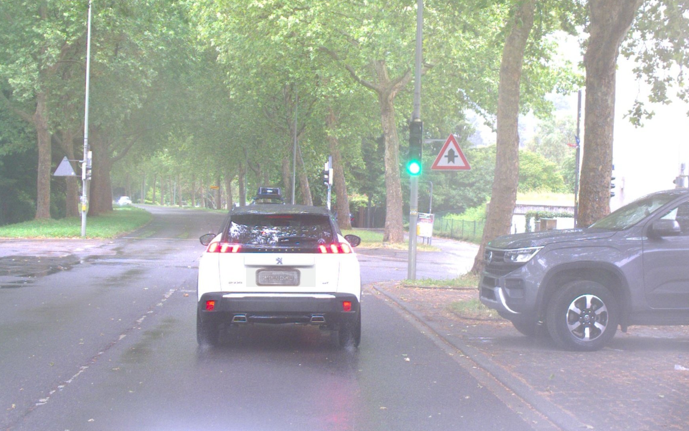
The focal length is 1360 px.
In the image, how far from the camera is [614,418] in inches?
392

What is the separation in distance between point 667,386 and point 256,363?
13.4ft

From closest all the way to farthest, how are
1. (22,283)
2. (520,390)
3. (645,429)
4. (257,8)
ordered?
(645,429)
(520,390)
(22,283)
(257,8)

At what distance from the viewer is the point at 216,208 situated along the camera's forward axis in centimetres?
1388

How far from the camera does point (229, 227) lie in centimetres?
1393

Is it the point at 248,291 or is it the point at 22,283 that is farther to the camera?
the point at 22,283

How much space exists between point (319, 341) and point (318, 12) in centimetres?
3283

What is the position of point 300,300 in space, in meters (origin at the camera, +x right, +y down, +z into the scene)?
(-0.45, 0.86, 13.77)

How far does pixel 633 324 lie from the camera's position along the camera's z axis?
580 inches

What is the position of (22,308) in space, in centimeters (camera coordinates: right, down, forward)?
(-451, 129, 1902)

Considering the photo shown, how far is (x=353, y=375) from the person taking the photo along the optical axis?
1359cm

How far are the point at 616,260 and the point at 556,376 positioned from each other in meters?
2.57

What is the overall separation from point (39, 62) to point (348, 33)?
1343cm

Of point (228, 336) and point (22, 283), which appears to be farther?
point (22, 283)

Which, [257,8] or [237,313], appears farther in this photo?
[257,8]

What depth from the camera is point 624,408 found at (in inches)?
419

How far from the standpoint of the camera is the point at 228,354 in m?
13.9

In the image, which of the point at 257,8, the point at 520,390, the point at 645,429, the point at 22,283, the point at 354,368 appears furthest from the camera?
the point at 257,8

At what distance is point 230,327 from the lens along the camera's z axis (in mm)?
13961

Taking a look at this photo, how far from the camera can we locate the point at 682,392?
1167 centimetres

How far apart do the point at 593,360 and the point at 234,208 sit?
396cm

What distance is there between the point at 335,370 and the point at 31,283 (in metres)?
12.4

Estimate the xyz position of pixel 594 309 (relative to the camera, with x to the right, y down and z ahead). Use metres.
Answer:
(2.70, 1.01, 14.73)
